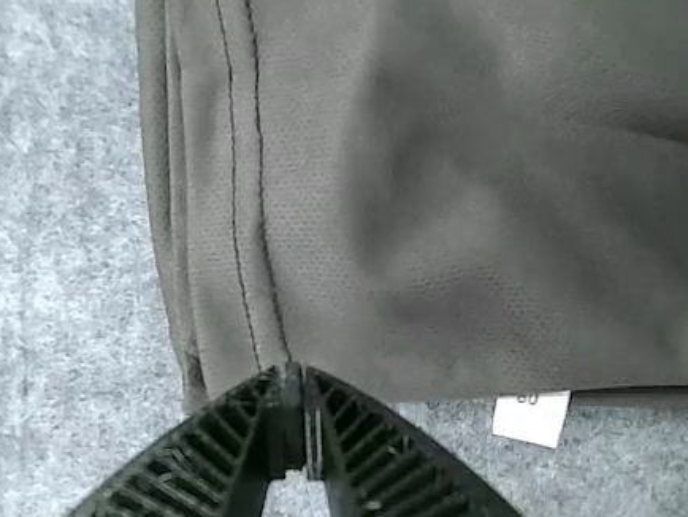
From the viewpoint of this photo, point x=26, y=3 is 0.163m away.
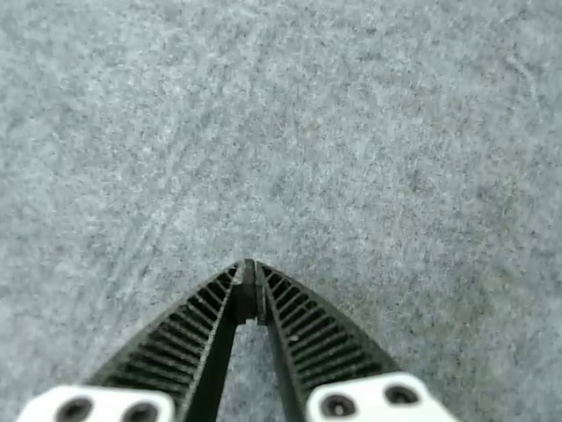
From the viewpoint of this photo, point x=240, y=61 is 0.166m away.
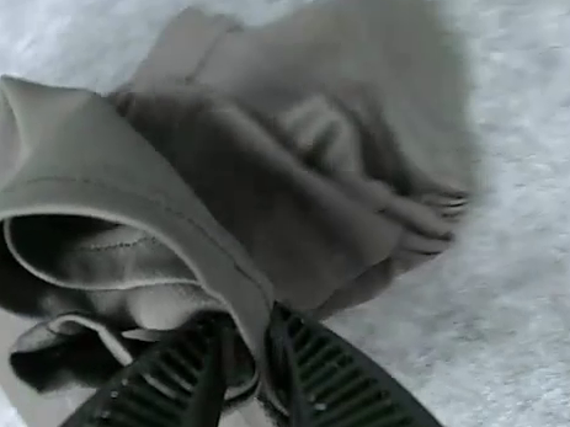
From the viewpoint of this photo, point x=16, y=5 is 0.195m away.
